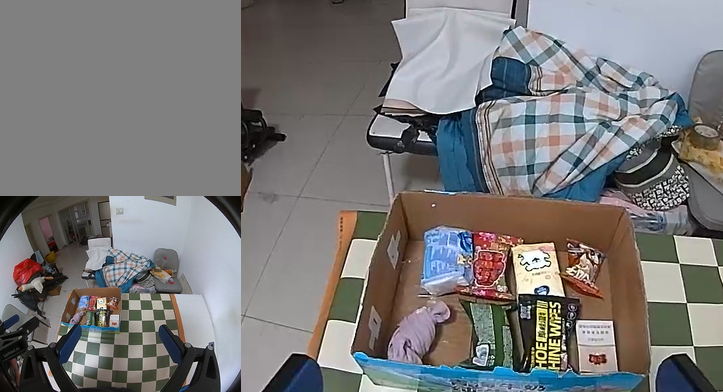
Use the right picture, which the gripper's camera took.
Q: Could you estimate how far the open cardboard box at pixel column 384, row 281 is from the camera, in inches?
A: 20.7 inches
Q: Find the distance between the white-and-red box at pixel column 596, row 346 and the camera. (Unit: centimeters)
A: 49.9 centimeters
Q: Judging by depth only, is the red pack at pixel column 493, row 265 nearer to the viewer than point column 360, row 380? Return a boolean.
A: false
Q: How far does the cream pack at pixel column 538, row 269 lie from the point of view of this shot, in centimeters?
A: 54.5 centimeters
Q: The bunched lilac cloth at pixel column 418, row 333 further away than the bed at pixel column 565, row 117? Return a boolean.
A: false
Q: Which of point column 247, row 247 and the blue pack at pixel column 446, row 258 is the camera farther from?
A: point column 247, row 247
